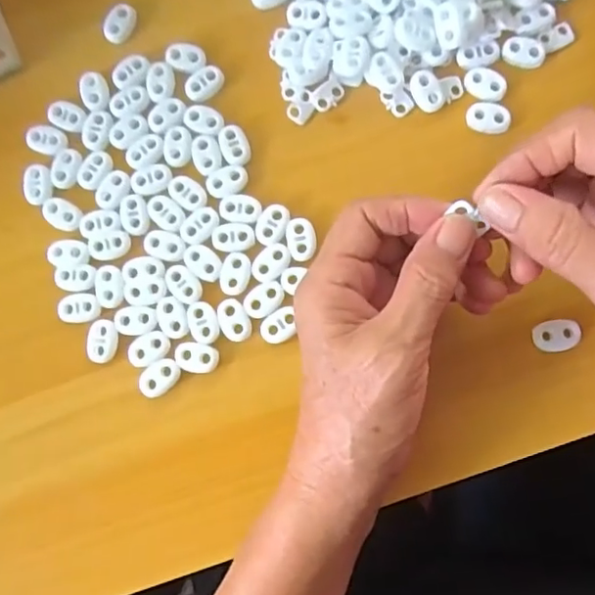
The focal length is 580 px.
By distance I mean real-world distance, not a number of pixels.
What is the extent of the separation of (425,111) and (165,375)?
0.641 ft

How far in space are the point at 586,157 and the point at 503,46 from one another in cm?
12.8

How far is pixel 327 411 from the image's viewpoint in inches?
9.36

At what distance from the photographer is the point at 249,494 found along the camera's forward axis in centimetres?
30.4

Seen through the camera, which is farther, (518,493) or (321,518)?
(518,493)

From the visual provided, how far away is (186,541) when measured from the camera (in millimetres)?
303

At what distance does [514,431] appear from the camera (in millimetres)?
296

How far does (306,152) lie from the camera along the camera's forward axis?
0.32m

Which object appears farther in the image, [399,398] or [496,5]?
[496,5]

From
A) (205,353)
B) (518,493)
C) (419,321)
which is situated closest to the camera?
(419,321)

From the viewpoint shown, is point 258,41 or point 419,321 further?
point 258,41

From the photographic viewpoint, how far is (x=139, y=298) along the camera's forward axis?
1.012 feet

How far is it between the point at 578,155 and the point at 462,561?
1.079ft

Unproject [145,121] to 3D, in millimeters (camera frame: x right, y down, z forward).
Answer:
(-83, -96, 320)

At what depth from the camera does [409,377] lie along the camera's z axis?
0.23 metres

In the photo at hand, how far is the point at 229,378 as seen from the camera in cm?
30.5

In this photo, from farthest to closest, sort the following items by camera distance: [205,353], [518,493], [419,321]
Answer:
[518,493] → [205,353] → [419,321]

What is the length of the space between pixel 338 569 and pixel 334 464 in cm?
5.7

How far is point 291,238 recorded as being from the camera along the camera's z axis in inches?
12.08

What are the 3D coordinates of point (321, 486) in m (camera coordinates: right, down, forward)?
(0.010, 0.078, 0.241)

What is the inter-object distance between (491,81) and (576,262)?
0.456 ft

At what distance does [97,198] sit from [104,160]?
0.071ft

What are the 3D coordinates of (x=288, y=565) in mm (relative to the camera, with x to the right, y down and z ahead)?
(-4, 111, 242)
